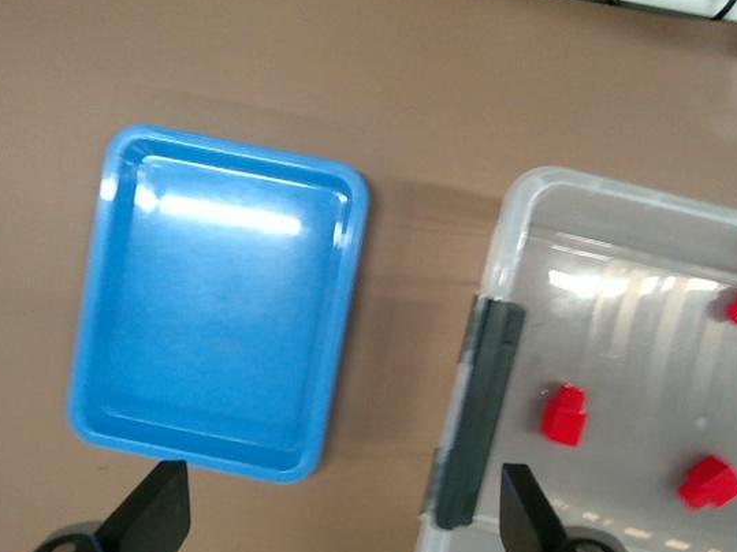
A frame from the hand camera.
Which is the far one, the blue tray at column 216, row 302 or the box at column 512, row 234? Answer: The blue tray.
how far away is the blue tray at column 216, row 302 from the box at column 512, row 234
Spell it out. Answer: Thirty-two centimetres.
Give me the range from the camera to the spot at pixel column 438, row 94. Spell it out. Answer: Fifty-four centimetres.
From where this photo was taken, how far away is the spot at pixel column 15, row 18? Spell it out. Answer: Fifty-five centimetres.
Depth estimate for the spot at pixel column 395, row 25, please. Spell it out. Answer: Fifty-four centimetres.
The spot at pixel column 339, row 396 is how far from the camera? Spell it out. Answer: Fifty-six centimetres.
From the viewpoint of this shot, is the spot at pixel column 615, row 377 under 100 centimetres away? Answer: Yes.
